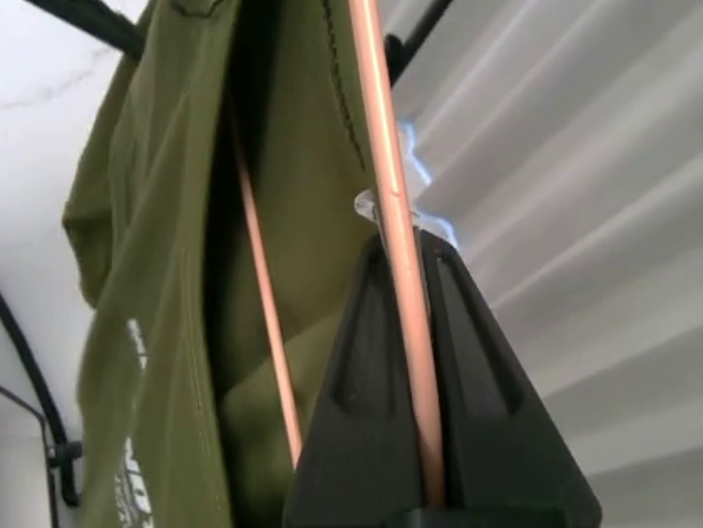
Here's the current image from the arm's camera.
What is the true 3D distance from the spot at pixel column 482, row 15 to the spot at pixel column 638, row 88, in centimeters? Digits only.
55
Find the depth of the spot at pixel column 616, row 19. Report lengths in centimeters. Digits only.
108
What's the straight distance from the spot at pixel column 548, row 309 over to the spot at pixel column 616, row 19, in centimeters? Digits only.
65
